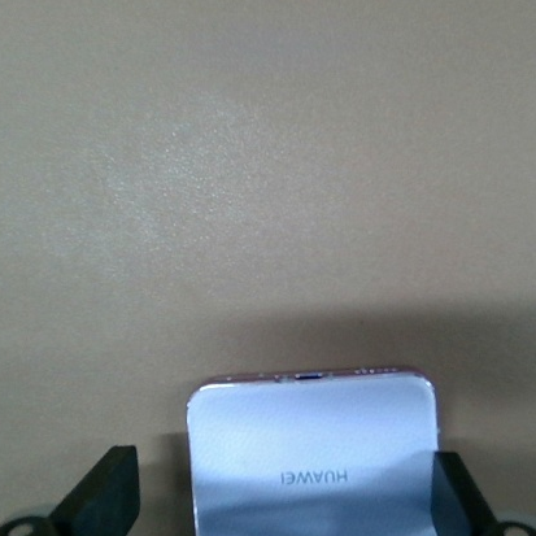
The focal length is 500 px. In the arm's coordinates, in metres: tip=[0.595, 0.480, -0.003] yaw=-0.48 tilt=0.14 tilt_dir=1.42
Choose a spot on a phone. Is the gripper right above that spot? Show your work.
Phone: at (314, 473)
Where the gripper would land: (290, 462)
Gap right in the image ~ 0.009 m
Gap up in the image ~ 0.004 m
Image right, in the arm's axes = (cos(yaw), sin(yaw)) = (cos(-0.48), sin(-0.48)) = (0.887, -0.462)
Image up, in the arm's axes = (-sin(yaw), cos(yaw)) = (0.462, 0.887)
Move = gap right * image right + gap up * image up = 0.009 * (0.887, -0.462) + 0.004 * (0.462, 0.887) = (0.010, -0.001) m
Goal = tip + move = (0.595, 0.480) + (0.010, -0.001) = (0.605, 0.479) m
Length of the move = sqrt(0.010**2 + (-0.001)**2) = 0.010 m
Lined up (within 0.02 m)? 0.010 < 0.02, so yes
